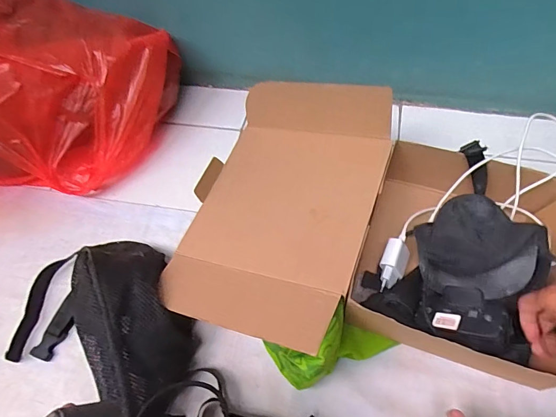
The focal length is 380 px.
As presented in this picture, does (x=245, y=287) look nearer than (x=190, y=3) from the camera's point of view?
Yes

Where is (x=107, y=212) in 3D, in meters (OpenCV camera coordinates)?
(-0.290, 0.008, 0.681)

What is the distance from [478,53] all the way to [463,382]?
545mm

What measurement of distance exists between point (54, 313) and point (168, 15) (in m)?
0.58

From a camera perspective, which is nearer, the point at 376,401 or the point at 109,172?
the point at 376,401

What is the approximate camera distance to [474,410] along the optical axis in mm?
446

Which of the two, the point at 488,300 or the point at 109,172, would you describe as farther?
the point at 109,172

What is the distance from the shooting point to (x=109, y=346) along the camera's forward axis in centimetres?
43.7

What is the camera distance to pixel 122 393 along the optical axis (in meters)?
0.43

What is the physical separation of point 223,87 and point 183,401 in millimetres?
609

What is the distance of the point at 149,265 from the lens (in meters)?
0.53

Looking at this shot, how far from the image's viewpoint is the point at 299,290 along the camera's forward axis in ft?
1.51

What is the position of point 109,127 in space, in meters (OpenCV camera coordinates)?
(-0.284, -0.138, 0.675)

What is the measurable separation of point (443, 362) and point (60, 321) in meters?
0.53

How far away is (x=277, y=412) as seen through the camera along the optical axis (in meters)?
0.47

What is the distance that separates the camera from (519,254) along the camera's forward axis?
1.395ft

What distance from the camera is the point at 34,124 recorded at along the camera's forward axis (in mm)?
624

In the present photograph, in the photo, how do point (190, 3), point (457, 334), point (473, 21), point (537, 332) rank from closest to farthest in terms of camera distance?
point (537, 332) → point (457, 334) → point (473, 21) → point (190, 3)

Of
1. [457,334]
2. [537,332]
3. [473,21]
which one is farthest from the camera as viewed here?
[473,21]

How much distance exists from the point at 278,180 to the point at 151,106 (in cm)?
28.8

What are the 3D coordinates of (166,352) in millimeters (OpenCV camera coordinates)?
(-138, 182, 493)

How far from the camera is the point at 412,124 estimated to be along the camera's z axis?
71.4cm

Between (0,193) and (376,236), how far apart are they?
681 millimetres
